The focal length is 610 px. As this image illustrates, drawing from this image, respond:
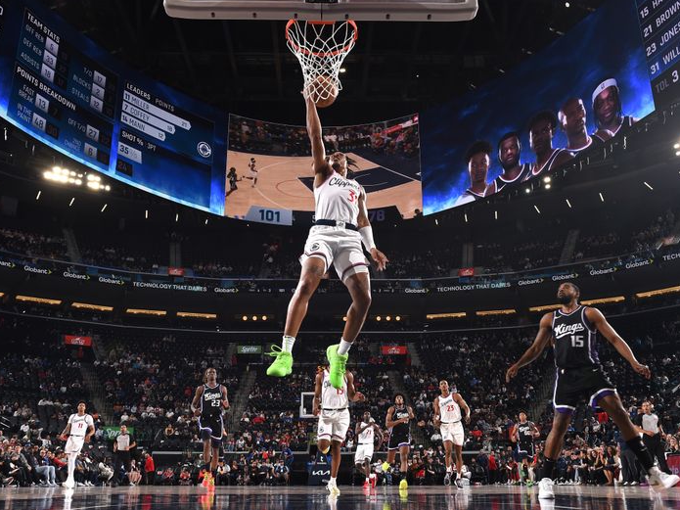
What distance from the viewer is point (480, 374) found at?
33.5 m

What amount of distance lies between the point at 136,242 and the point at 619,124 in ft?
94.2

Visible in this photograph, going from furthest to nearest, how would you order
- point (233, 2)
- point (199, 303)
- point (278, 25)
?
point (199, 303)
point (278, 25)
point (233, 2)

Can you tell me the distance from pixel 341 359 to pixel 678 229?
31.5 meters

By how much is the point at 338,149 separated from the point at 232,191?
6.51 m

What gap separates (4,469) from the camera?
56.1 feet

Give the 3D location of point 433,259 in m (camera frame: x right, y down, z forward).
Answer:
(6.08, 0.32, 39.64)

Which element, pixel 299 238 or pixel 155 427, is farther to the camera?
pixel 299 238

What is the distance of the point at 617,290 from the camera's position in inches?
1343

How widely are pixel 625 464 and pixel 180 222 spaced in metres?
30.5

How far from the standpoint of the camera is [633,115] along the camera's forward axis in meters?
23.9

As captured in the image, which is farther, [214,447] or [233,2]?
[214,447]

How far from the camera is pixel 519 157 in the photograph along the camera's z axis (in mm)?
28514

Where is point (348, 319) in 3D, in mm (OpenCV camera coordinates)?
(96, 710, 6714)

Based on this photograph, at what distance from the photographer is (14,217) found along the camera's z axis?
3564 cm

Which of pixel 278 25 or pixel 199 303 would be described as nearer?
pixel 278 25

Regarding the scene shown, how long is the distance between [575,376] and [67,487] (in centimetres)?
1167

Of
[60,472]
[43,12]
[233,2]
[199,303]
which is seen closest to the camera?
[233,2]

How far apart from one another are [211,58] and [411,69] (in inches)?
441

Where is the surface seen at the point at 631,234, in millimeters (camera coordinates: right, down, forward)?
(16532, -1167, 34825)

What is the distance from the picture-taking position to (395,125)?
3327cm

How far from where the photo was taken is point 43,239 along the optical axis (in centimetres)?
3566

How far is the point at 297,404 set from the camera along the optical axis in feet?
103
